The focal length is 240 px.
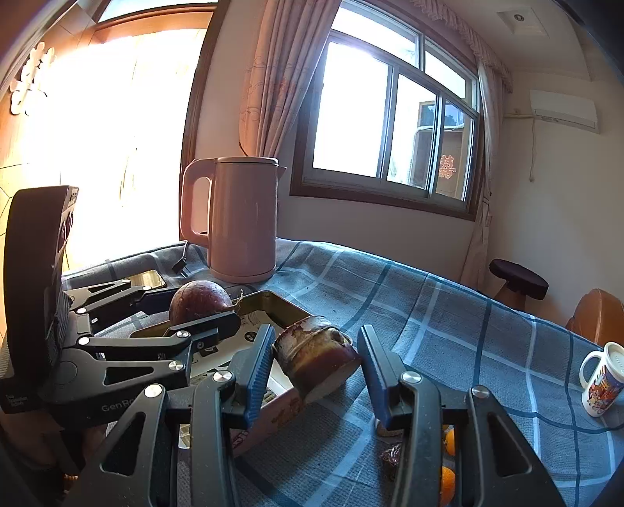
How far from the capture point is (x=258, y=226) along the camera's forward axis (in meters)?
0.421

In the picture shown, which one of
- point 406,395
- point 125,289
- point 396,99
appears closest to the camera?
point 406,395

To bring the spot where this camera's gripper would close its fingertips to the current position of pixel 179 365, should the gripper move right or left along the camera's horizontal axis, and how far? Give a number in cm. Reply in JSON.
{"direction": "left", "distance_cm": 6.3}

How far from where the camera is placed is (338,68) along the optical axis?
1033 mm

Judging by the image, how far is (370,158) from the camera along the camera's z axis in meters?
1.379

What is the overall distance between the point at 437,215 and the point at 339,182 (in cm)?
91.7

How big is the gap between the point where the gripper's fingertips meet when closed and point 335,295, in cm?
28.4

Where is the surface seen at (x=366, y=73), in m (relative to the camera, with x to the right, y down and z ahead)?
(0.324, -1.224, 1.110)

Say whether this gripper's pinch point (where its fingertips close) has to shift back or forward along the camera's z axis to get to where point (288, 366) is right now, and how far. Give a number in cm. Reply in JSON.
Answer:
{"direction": "back", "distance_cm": 3.1}

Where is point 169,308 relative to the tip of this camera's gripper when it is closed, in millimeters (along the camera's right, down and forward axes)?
(-116, -5, 32)

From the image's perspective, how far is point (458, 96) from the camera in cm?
136.5

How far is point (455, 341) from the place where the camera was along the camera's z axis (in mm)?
310

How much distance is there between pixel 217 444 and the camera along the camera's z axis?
0.047 metres

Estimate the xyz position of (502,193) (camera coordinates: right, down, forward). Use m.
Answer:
(1.887, -0.755, 1.772)

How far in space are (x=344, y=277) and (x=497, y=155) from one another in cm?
227.5

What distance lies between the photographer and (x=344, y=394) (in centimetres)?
22.4

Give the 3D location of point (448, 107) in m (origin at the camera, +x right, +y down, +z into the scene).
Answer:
(1.131, -1.370, 1.449)

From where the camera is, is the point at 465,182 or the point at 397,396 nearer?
the point at 397,396

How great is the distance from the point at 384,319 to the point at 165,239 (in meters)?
1.141

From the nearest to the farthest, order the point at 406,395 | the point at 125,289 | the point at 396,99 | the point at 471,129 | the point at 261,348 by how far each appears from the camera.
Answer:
the point at 406,395 → the point at 261,348 → the point at 125,289 → the point at 396,99 → the point at 471,129

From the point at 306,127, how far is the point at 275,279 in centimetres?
94.3

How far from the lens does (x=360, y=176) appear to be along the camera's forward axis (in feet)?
4.403

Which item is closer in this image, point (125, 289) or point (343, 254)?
point (125, 289)

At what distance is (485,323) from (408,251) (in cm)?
143.7

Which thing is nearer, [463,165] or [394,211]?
[394,211]

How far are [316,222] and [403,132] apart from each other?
94.2cm

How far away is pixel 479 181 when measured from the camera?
5.797 feet
